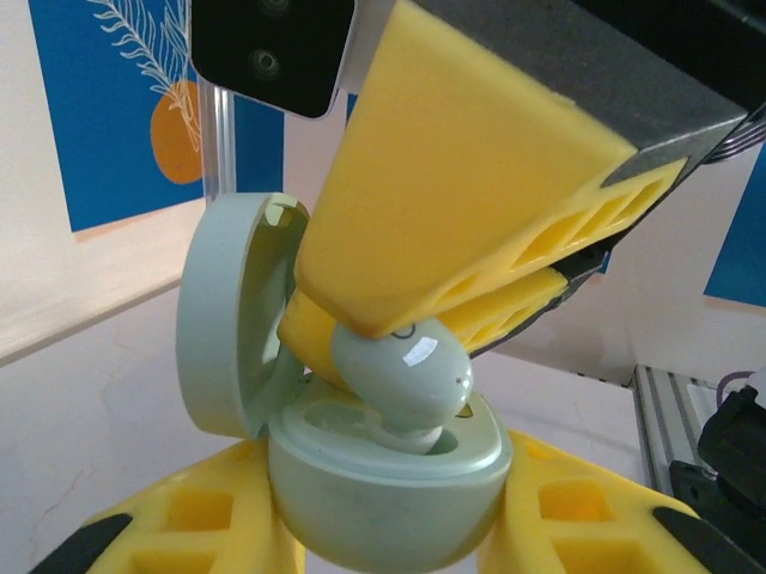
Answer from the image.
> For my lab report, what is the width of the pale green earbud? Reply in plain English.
In reality, the pale green earbud is 1.6 cm wide.
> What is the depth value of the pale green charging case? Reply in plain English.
Along the camera's viewing axis, the pale green charging case is 6.6 cm out.
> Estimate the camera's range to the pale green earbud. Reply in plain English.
The camera is separated from the pale green earbud by 6.0 cm.
